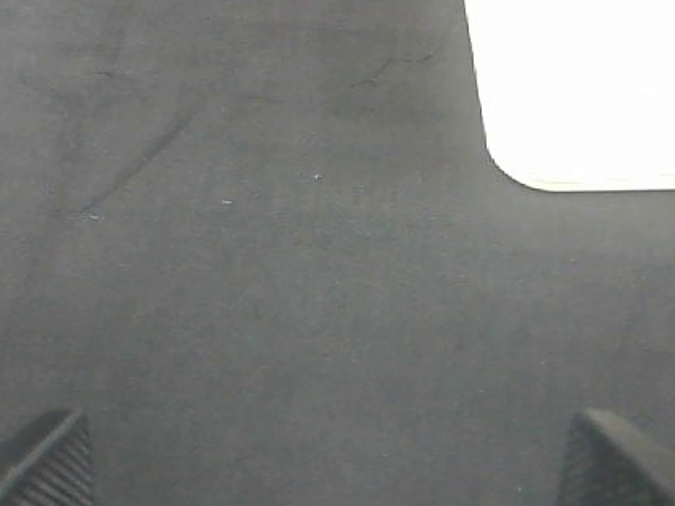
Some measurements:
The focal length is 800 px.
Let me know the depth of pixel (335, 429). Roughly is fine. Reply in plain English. Close to 34 cm.
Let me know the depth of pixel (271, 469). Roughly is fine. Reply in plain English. Close to 33 cm.
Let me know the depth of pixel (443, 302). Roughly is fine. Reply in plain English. Close to 38 cm.
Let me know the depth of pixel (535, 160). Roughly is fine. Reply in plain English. Close to 42 cm.
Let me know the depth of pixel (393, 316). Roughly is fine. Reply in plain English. Close to 37 cm.
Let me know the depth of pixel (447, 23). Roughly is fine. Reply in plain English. Close to 48 cm.
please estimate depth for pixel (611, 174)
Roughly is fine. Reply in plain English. Close to 42 cm.
